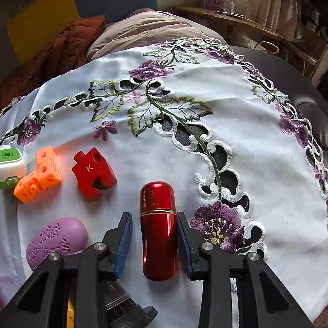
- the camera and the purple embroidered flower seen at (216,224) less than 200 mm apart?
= yes
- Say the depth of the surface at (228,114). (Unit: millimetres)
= 164
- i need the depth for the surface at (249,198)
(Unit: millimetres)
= 122
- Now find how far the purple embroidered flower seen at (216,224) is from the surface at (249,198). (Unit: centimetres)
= 4.0
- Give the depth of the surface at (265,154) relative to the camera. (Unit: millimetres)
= 140
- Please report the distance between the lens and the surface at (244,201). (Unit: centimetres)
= 12.0
